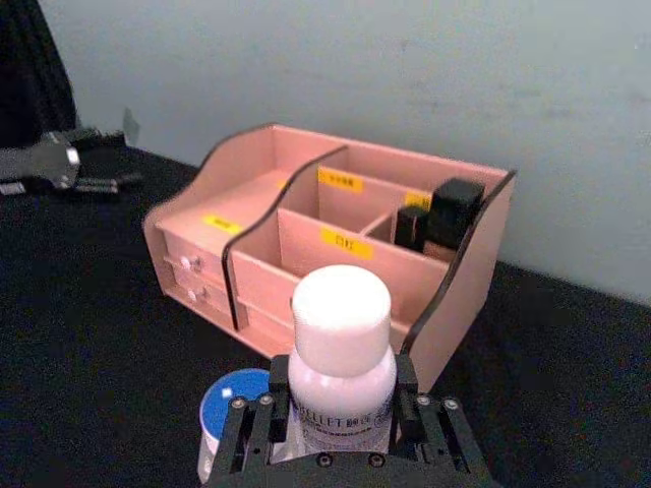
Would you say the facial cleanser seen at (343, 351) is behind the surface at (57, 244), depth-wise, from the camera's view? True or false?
False.

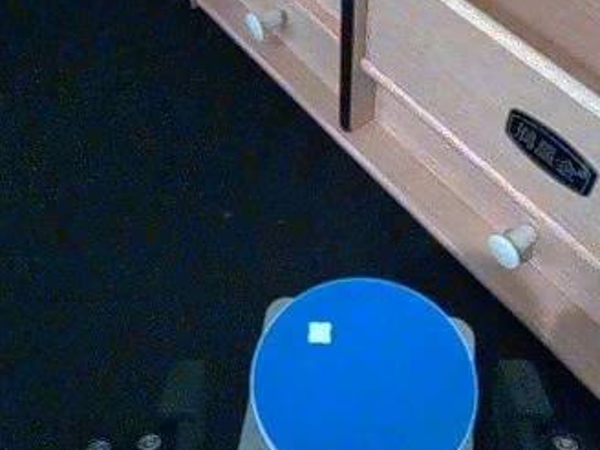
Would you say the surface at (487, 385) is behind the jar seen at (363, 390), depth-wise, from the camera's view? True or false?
True.

